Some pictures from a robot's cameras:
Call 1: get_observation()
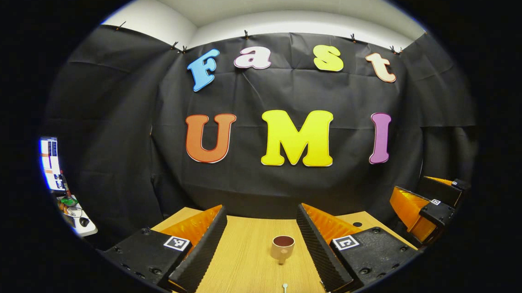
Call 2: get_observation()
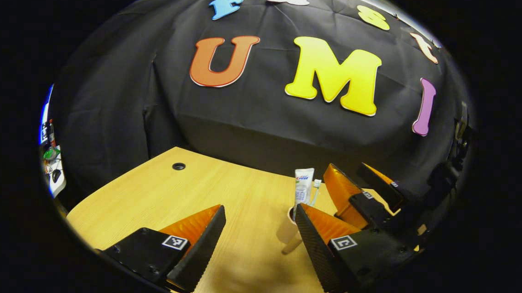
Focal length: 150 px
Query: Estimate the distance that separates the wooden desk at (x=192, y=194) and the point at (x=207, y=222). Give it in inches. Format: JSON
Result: {"estimate_in": 12.4}
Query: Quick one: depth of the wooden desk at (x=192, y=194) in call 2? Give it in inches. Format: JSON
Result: {"estimate_in": 14.5}
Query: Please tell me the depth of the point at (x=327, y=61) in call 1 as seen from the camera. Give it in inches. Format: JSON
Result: {"estimate_in": 27.2}
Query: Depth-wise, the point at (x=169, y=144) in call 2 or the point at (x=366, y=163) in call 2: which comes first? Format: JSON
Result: {"estimate": "point at (x=366, y=163) in call 2"}
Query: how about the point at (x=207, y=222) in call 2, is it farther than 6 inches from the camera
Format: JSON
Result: {"estimate": false}
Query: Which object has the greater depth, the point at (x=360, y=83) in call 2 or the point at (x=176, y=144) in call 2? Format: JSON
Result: {"estimate": "point at (x=176, y=144) in call 2"}
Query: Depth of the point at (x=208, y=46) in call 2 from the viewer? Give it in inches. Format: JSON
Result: {"estimate_in": 18.7}
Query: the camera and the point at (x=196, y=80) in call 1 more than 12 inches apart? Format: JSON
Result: {"estimate": true}
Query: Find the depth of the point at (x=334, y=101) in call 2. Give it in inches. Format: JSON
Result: {"estimate_in": 18.4}
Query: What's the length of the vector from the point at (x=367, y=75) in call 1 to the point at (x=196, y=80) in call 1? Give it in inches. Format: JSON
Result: {"estimate_in": 42.6}
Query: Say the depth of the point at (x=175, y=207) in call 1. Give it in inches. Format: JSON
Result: {"estimate_in": 27.0}
